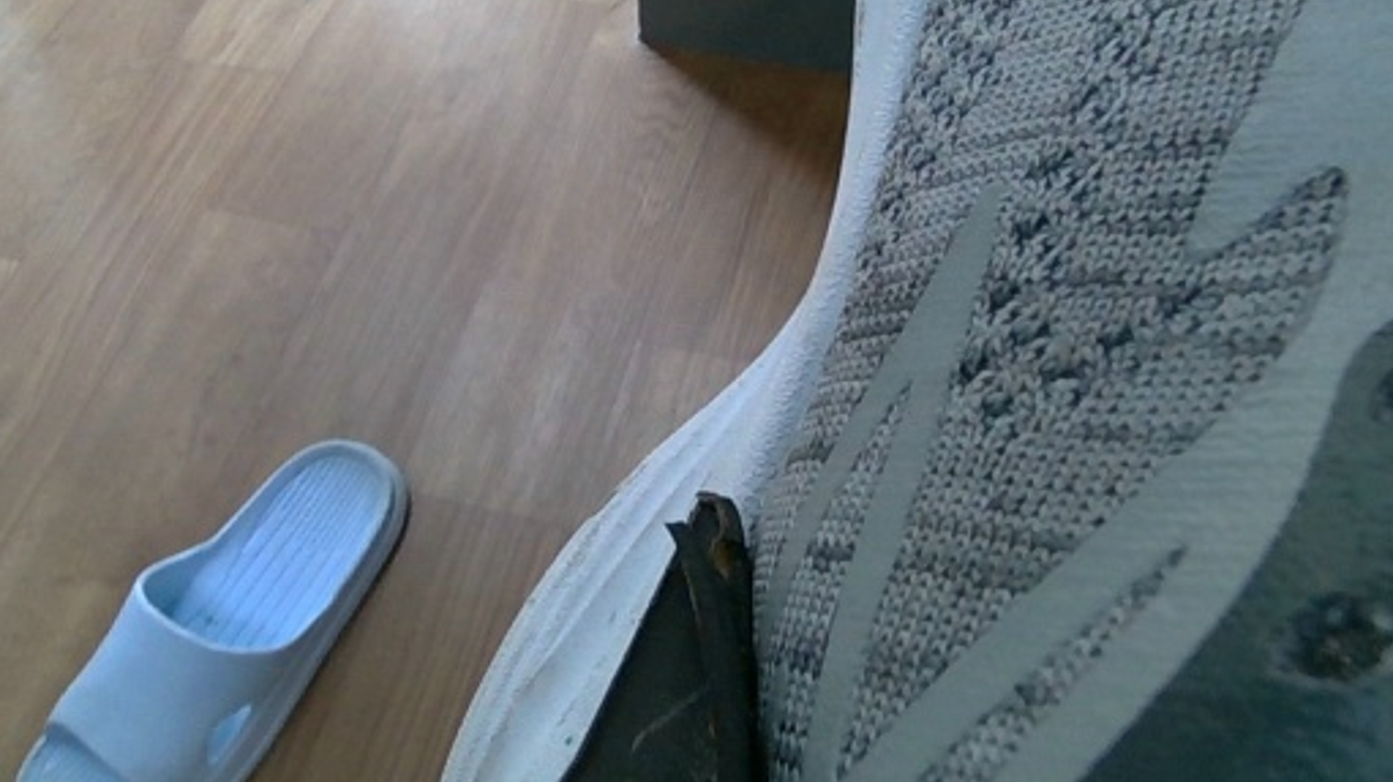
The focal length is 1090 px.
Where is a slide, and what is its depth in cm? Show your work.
Location: (216, 649)
Edges: (127, 597), (295, 705)
Apparent span = sqrt((295 - 127)^2 + (705 - 597)^2) = 200 px
Physical span: about 9.8 cm
Depth = focal length * physical span / apparent span = 1090 * 9.8 / 200 = 53.4 cm
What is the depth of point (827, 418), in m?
0.091
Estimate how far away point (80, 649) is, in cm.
57.5
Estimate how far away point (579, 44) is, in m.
0.781
